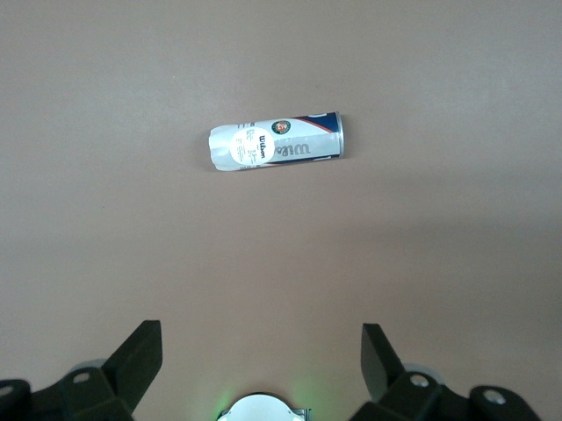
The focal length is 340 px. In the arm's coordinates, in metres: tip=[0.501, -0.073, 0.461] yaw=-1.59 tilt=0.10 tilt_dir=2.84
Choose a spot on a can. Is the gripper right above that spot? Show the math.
Can: at (307, 138)
Spot straight below the gripper: (285, 200)
Offset right in the image ≈ 0.039 m
Offset up in the image ≈ 0.109 m
Image right, in the arm's axes = (cos(yaw), sin(yaw)) = (cos(-1.59), sin(-1.59)) = (-0.019, -1.000)
Image up, in the arm's axes = (-sin(yaw), cos(yaw)) = (1.000, -0.019)
Move = offset right × image right + offset up × image up = 0.039 × (-0.019, -1.000) + 0.109 × (1.000, -0.019) = (0.108, -0.041) m
New position = tip + move = (0.501, -0.073) + (0.108, -0.041) = (0.609, -0.114) m
Length of the move = √(0.108² + (-0.041)²) = 0.116 m
Lined up (within 0.02 m)? 0.116 ≥ 0.02, so no
